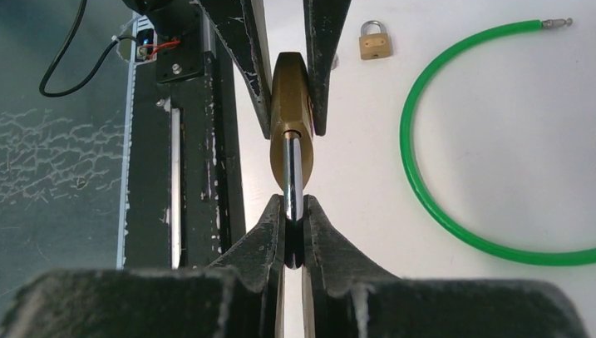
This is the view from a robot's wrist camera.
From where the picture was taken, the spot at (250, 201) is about 419 mm away.
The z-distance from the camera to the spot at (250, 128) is 456 mm.
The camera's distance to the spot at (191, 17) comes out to 517 mm.
